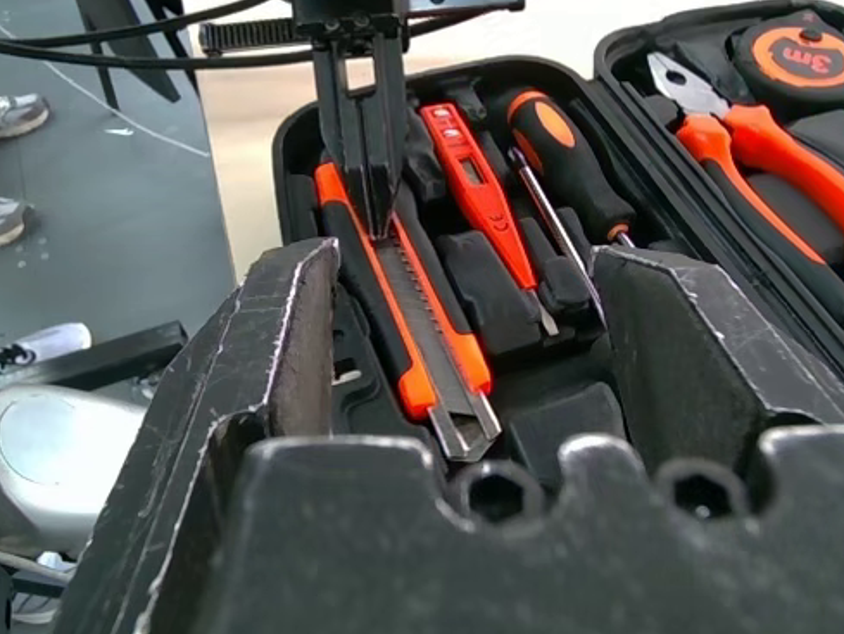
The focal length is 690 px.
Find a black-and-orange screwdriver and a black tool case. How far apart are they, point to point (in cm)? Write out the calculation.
Black-and-orange screwdriver: pixel (553, 144), depth ≈ 28.2 cm
Black tool case: pixel (549, 380), depth ≈ 22.8 cm
Difference in the image plane ≈ 8.7 cm
Depth difference = 28.2 − 22.8 = 5.4 cm
Straight-line distance = √(difference in the image plane² + depth difference²) = √(8.7² + 5.4²) = 10.2 cm
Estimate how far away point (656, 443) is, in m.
0.086
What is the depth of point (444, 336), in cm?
22.6
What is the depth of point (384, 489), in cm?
6.1
